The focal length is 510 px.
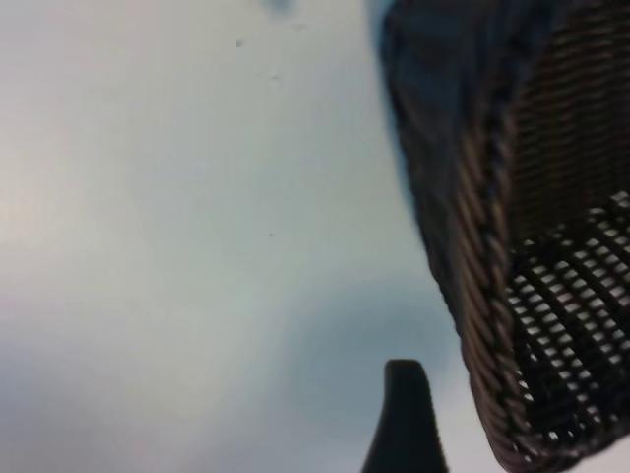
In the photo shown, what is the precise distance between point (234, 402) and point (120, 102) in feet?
0.519

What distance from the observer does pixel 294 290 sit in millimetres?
244

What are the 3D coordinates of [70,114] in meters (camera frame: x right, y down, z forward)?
(-0.089, -0.038, 0.181)

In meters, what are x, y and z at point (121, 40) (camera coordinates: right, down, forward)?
(-0.069, -0.063, 0.176)

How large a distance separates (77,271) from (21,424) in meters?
0.081

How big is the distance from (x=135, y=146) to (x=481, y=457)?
1.084ft

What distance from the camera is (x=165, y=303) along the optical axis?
224 mm

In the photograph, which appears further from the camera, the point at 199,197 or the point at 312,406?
the point at 312,406

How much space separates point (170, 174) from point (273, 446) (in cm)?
17.0

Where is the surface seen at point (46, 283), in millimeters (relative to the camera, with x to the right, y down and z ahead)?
(-109, 24, 203)

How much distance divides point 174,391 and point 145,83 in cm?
14.5

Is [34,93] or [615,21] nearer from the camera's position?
[34,93]

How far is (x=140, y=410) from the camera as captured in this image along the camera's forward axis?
24.4 cm

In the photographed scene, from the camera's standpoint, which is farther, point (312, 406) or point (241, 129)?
point (312, 406)

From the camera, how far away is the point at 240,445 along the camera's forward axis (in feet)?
0.909

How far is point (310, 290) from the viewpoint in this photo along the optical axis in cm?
24.7

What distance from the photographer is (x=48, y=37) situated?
0.555ft

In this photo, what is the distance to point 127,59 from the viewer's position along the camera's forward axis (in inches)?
7.06

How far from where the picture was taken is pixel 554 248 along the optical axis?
0.303m

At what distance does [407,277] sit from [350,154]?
8.0 centimetres

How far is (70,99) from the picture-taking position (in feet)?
0.587
